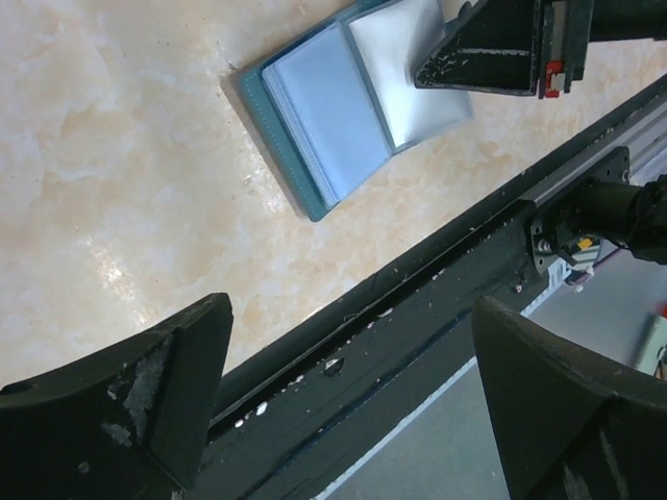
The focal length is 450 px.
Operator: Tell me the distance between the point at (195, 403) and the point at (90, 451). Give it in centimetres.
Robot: 4.7 cm
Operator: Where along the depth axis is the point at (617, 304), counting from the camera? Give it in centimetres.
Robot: 63.7 cm
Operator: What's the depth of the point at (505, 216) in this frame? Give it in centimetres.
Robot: 44.4 cm
